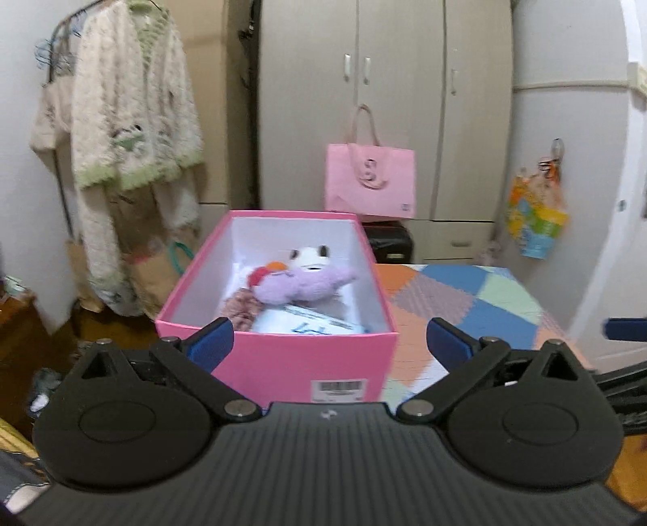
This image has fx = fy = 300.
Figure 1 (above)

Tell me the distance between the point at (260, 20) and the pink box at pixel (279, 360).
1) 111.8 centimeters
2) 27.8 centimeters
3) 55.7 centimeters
1
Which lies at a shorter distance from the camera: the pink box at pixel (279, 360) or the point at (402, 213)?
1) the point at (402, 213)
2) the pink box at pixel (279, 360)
2
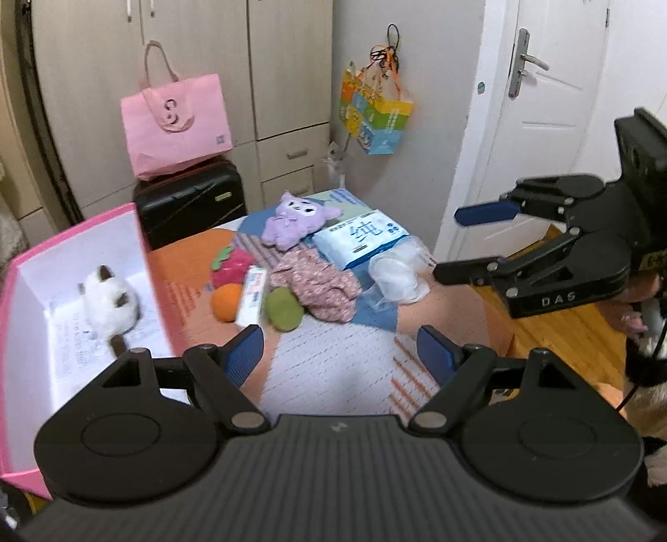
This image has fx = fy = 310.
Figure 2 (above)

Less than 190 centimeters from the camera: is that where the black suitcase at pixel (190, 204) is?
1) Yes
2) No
1
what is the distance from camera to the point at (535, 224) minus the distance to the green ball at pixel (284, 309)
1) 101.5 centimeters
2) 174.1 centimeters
1
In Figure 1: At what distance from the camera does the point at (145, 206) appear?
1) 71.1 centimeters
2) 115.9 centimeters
2
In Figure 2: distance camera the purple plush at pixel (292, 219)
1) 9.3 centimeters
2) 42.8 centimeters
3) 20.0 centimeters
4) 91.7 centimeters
2
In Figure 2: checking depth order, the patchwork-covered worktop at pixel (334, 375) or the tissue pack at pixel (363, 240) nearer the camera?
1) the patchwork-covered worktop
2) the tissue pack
1
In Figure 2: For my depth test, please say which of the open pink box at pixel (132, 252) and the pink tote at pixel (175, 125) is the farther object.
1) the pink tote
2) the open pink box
1
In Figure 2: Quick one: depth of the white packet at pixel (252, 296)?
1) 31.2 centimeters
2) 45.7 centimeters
1
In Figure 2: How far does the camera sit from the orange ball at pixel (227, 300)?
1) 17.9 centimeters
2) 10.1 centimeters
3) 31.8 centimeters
3
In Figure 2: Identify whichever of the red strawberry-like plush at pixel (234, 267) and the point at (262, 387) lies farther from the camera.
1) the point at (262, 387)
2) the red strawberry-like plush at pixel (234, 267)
2
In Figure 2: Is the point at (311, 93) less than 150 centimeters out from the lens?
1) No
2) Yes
2
